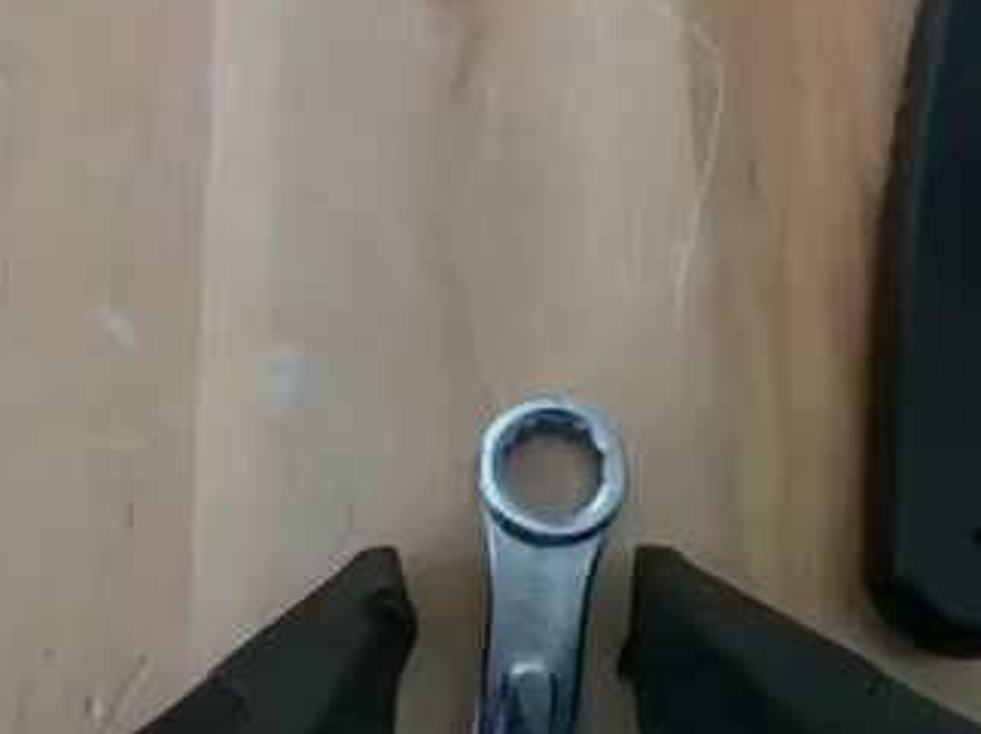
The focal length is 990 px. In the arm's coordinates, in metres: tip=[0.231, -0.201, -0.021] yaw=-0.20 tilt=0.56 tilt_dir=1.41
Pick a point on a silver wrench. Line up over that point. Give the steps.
Silver wrench: pixel (540, 528)
Spot straight below the gripper: (523, 597)
Gap right in the picture ≈ 0.001 m
Gap up in the picture ≈ 0.006 m
Picture right, in the arm's axes = (cos(yaw), sin(yaw)) = (cos(-0.20), sin(-0.20)) = (0.980, -0.199)
Picture up, in the arm's axes = (-sin(yaw), cos(yaw)) = (0.199, 0.980)
Move = gap right × picture right + gap up × picture up = 0.001 × (0.980, -0.199) + 0.006 × (0.199, 0.980) = (0.002, 0.006) m
Goal = tip + move = (0.231, -0.201) + (0.002, 0.006) = (0.233, -0.195) m
Distance to move = √(0.002² + 0.006²) = 0.006 m
Lined up to begin with (within 0.02 m)? 0.006 < 0.02, so yes
